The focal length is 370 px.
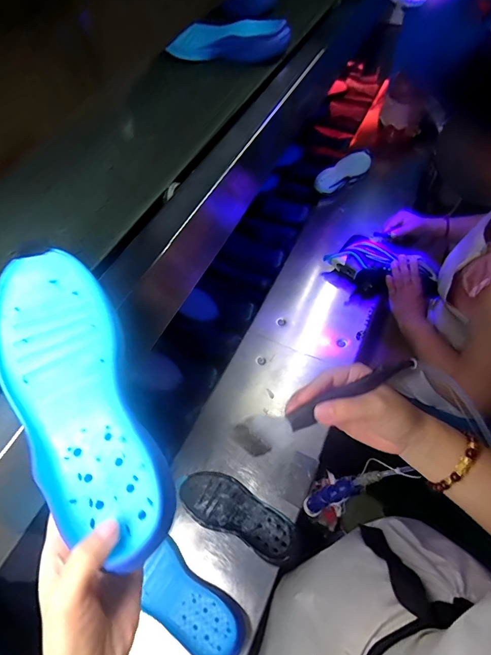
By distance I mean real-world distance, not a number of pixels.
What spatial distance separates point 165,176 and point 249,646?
0.66 m

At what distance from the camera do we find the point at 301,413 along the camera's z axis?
311mm

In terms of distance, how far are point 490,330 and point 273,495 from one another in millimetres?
451

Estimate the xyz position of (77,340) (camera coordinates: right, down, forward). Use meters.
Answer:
(-0.140, 0.011, 0.309)

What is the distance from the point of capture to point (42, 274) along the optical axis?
311 millimetres

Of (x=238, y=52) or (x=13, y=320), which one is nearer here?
(x=13, y=320)

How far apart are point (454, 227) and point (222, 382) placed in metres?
0.69

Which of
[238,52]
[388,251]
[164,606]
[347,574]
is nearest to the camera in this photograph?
[347,574]

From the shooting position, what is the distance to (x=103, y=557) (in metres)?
0.24

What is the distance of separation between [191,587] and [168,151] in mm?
623

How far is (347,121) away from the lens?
1.48m

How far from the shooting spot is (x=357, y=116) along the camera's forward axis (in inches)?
58.35

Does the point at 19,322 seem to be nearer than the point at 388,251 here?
Yes

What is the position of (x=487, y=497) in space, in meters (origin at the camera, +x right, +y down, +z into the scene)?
(0.211, 0.148, 0.326)

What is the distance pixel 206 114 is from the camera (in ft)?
1.78

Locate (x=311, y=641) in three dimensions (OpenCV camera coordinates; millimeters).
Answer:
(69, 327, 389)

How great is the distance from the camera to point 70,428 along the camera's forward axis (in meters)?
0.28

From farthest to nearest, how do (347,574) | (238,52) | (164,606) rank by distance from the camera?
(238,52) > (164,606) > (347,574)

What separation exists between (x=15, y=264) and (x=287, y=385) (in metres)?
0.54

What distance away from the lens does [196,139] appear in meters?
0.52

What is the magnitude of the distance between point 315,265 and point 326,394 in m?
0.65

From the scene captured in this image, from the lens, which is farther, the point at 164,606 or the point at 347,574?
the point at 164,606

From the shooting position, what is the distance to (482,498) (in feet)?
1.07
